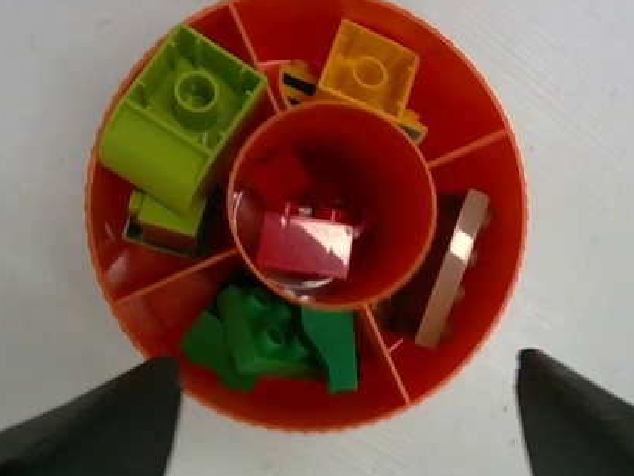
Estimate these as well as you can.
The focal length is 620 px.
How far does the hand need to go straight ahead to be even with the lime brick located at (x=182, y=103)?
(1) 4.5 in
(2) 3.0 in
(2)
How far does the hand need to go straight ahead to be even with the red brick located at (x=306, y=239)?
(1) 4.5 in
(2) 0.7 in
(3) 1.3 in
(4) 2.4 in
(4)
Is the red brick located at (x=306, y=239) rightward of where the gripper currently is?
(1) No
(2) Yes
(1)
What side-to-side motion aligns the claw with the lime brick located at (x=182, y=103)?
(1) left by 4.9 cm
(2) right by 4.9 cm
(1)
